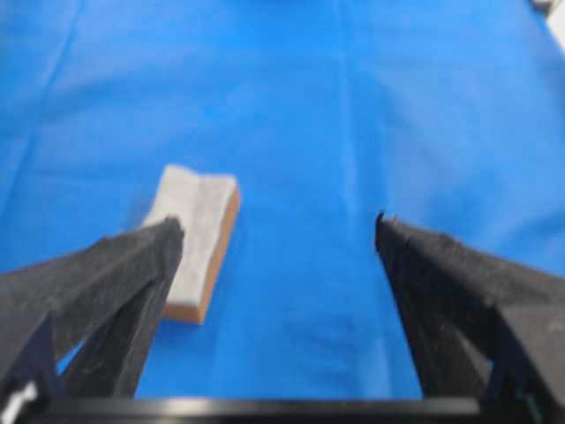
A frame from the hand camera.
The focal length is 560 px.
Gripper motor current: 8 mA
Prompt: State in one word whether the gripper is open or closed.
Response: Open

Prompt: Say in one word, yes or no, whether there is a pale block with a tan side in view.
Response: Yes

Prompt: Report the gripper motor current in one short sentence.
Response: The gripper motor current is 8 mA.

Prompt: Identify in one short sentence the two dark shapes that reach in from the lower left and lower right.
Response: They are the fingers of the gripper.

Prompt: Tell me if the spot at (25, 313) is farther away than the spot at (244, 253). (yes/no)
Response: No.

